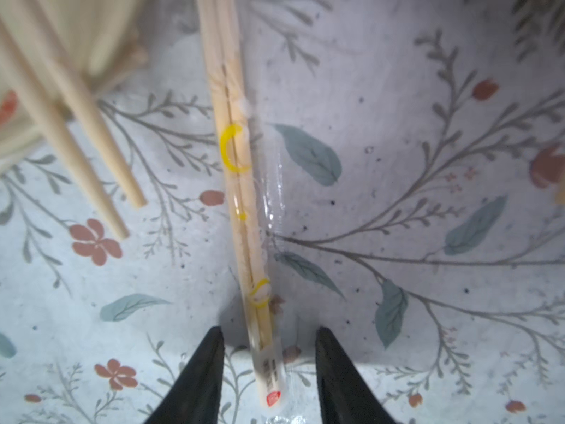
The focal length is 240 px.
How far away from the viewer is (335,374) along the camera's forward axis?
0.238ft

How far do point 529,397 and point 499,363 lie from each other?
2.5 centimetres

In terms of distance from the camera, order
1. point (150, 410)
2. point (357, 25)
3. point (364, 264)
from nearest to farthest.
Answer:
point (357, 25)
point (364, 264)
point (150, 410)

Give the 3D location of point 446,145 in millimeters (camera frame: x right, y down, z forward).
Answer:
(50, -19, 75)

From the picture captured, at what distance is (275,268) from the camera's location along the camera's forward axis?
0.291 ft

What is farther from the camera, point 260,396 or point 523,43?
point 260,396

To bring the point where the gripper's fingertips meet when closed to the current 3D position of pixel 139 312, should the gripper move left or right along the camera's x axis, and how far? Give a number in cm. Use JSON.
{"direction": "left", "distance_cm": 5.4}

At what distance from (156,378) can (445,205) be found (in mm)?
136

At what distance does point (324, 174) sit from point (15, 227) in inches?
4.48

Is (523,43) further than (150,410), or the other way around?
(150,410)

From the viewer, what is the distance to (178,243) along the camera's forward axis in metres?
0.09

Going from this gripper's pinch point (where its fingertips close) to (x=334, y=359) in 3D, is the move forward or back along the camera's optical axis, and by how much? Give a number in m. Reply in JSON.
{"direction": "back", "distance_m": 0.018}

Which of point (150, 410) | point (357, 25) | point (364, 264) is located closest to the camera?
point (357, 25)

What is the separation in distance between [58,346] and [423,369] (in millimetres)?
160

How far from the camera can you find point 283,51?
0.217 ft

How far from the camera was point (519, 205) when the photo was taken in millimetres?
82

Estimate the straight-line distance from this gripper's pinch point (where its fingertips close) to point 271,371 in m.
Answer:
0.01

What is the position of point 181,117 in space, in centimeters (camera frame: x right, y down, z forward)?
(-3.1, -2.7, 7.1)

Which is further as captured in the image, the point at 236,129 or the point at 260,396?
the point at 260,396

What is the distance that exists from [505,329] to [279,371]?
0.301 feet

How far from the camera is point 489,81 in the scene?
7.0cm

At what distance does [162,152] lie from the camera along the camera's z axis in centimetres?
7.4

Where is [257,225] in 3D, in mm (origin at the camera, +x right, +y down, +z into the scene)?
(-9, 4, 81)

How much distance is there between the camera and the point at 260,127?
0.07 meters

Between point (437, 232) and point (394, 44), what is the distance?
0.06m

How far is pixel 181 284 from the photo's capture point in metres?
0.09

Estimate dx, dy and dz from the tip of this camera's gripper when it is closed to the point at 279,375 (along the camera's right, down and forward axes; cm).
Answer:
(0.3, 1.8, 0.9)
